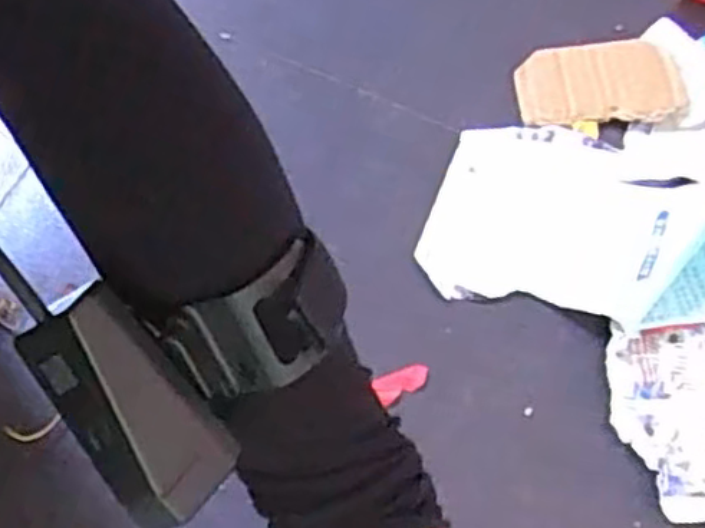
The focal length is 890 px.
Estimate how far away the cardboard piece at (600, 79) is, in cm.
57.8
